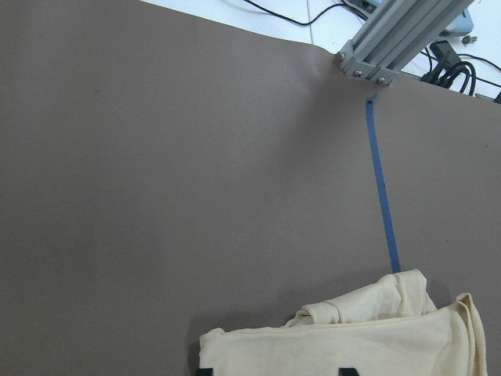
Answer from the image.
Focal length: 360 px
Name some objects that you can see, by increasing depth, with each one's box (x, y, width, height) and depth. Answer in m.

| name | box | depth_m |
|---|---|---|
| white cloth | [200, 270, 287, 106] | 0.310 |
| black power adapter | [430, 41, 32, 29] | 0.691 |

